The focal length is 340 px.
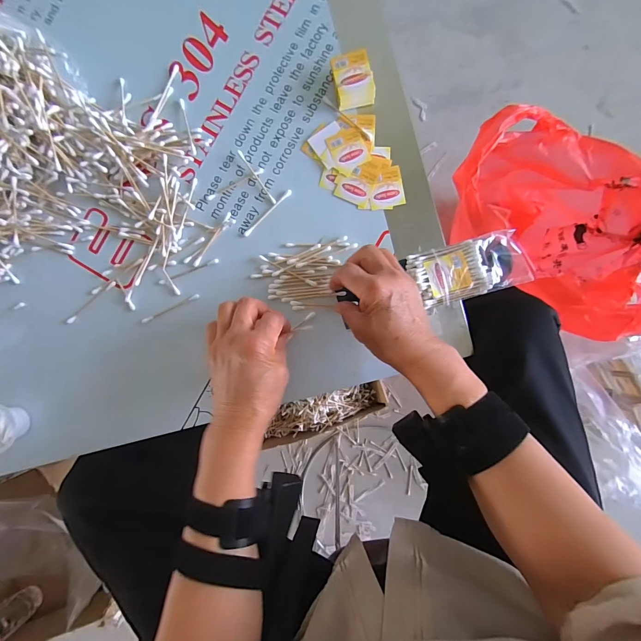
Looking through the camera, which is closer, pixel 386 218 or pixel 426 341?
pixel 426 341

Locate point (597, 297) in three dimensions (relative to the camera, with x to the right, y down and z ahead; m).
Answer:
(0.478, -0.039, 0.580)

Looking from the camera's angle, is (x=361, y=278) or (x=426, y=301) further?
(x=426, y=301)

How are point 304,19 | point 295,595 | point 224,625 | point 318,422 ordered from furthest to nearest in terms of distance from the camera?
point 318,422, point 304,19, point 295,595, point 224,625

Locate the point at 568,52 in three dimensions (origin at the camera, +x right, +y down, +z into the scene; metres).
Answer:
(0.612, -0.661, 0.831)

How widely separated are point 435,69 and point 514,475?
0.96 m

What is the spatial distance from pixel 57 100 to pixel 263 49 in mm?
231

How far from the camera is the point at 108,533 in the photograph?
1.164ft

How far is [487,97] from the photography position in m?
0.82

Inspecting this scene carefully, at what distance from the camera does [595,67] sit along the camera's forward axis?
2.714 feet

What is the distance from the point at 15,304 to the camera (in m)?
0.40

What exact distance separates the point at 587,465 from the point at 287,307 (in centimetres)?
33.7

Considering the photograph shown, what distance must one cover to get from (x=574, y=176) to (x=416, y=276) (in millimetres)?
418

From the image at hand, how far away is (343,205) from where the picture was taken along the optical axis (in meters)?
0.39

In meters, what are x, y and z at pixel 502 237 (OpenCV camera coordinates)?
(0.202, -0.092, 0.373)

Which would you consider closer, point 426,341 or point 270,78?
point 426,341

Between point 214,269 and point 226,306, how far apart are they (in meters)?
0.08

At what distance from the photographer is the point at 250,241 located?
0.39 m

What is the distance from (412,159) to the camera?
0.38 m

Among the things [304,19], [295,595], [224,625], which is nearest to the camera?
[224,625]

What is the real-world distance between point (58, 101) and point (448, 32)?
3.000 feet

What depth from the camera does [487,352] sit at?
36.7cm

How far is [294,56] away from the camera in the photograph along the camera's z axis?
390mm
